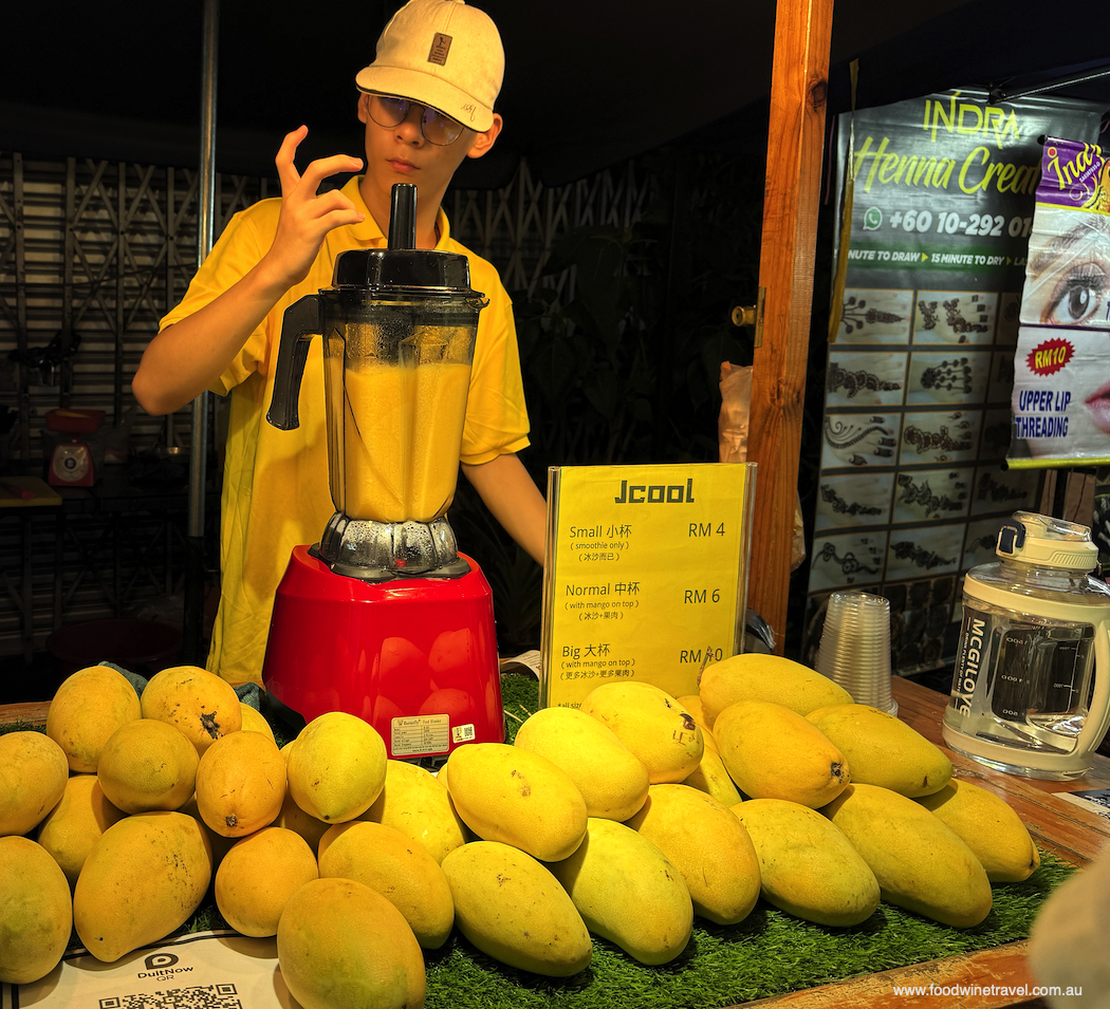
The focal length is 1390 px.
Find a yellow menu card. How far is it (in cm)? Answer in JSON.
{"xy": [643, 574], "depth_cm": 136.8}
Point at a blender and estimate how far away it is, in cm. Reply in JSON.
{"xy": [386, 507], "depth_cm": 136.3}
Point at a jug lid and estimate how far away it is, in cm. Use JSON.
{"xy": [404, 261], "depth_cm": 126.6}
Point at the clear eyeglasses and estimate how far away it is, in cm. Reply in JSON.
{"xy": [427, 119], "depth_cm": 153.8}
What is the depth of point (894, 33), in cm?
198.5
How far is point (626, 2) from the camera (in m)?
2.177
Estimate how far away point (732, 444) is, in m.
1.723
